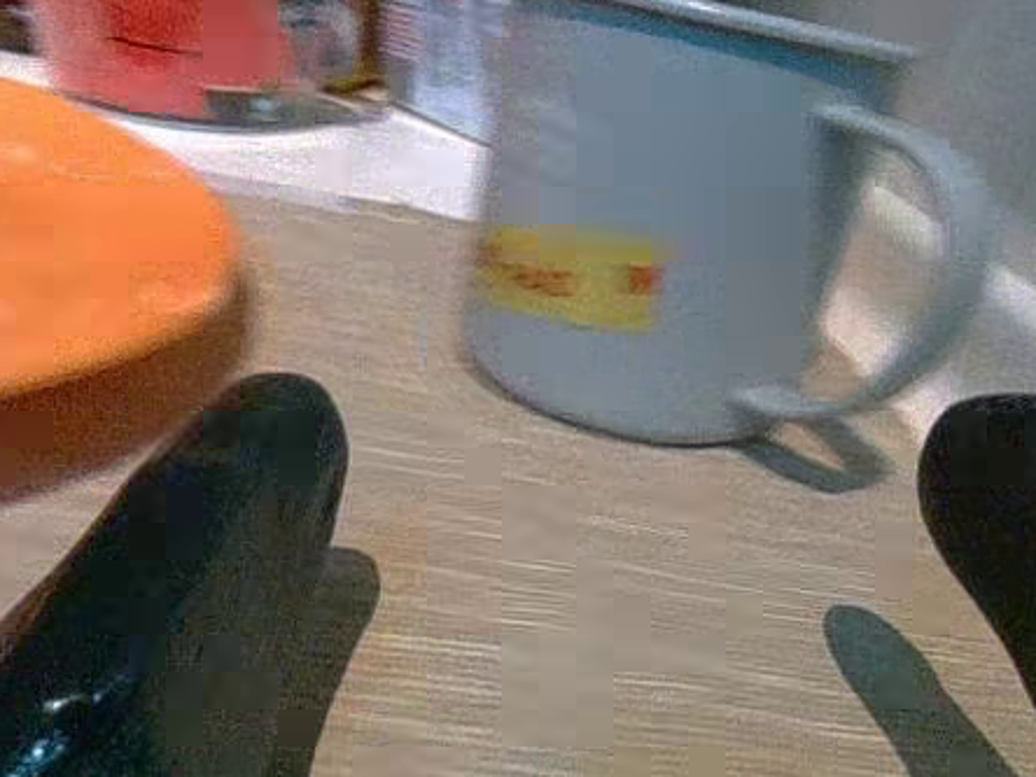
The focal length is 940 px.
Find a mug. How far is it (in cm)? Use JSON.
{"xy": [670, 211], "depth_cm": 15.9}
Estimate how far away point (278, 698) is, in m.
0.08
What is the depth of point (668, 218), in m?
0.16
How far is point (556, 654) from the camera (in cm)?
11.6
